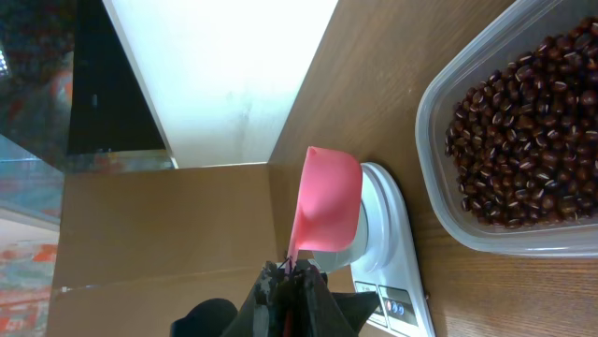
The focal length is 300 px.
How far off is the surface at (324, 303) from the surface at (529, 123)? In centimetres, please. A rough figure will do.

17 cm.

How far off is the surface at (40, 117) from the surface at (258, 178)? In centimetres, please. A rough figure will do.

87 cm.

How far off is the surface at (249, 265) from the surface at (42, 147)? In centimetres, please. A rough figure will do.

90 cm.

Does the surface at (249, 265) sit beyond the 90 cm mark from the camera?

Yes.

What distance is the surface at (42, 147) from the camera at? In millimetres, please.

1134 mm.

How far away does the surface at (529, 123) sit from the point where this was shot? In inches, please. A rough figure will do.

7 in.

